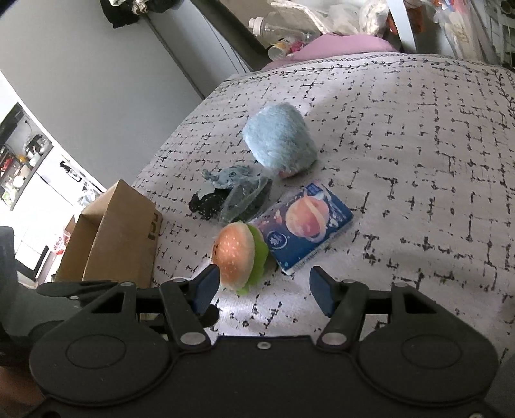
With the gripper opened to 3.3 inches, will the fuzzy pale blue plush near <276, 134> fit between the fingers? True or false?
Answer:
true
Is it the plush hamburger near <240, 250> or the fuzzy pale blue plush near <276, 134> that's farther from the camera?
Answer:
the fuzzy pale blue plush
